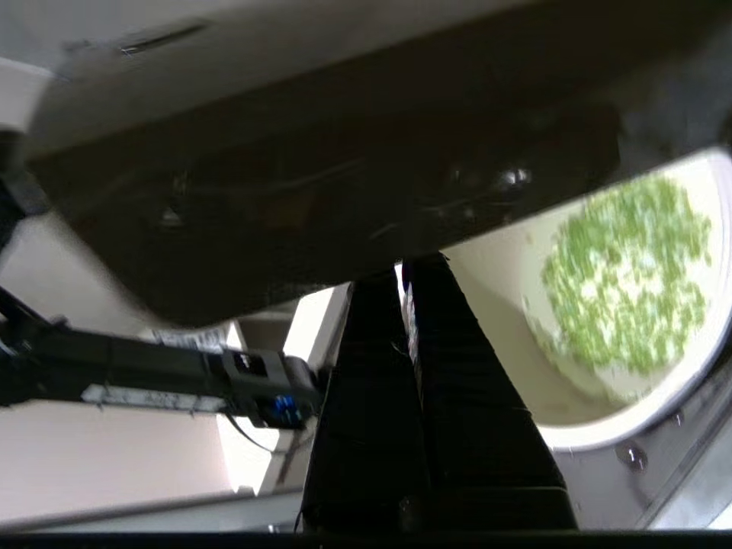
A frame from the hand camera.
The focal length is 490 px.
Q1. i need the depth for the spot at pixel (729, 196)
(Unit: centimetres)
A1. Approximately 21.1 centimetres

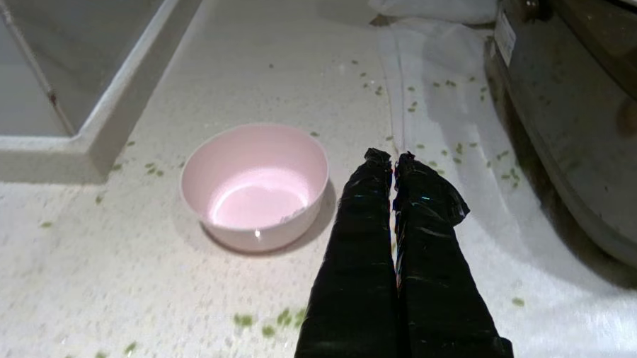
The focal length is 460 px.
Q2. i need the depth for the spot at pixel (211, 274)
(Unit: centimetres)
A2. Approximately 35.8 centimetres

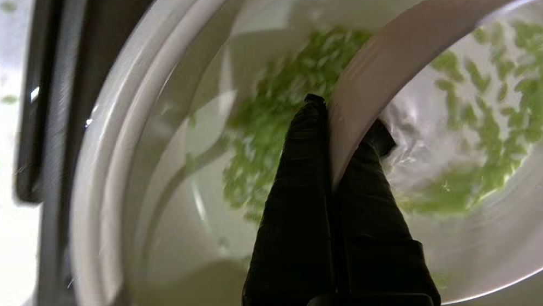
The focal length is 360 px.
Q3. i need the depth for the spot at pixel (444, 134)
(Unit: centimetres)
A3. Approximately 15.7 centimetres

